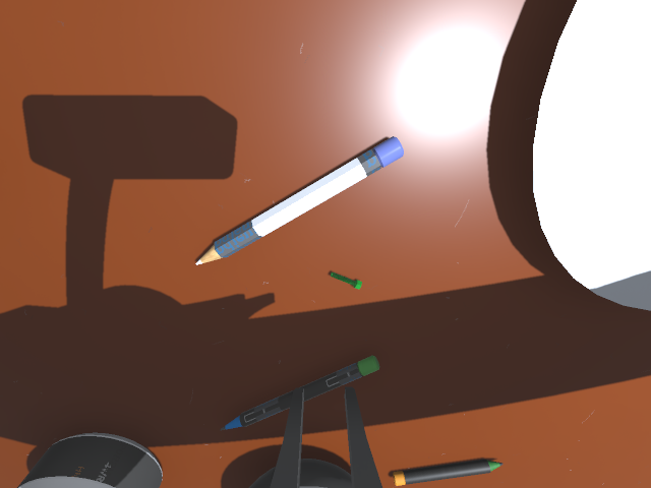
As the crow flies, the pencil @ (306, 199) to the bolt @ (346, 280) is 0.052 m.
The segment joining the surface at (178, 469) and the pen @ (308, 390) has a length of 0.141 m.
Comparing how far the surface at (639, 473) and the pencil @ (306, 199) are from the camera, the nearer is the pencil @ (306, 199).
